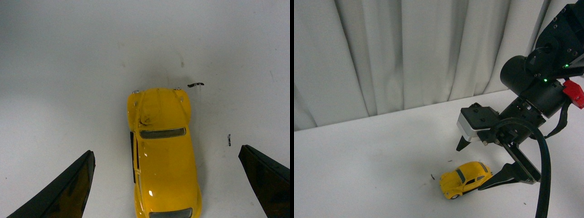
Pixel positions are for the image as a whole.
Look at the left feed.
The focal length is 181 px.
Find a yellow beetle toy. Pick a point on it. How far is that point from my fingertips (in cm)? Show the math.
Where the fingertips would meet: at (159, 151), depth: about 10.0 cm
Yellow beetle toy: at (162, 150), depth: about 11.0 cm
Ahead = object depth - fingertip depth = 11.0 - 10.0 = 1.0 cm
Right of the fingertips: about 0.3 cm
Down from the fingertips: about 0.1 cm
Total distance = sqrt(ahead^2 + right^2 + down^2) = sqrt(1.0^2 + 0.3^2 + 0.1^2) = 1.0 cm
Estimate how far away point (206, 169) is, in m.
0.14
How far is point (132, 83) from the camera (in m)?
0.15
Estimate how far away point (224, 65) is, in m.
0.16
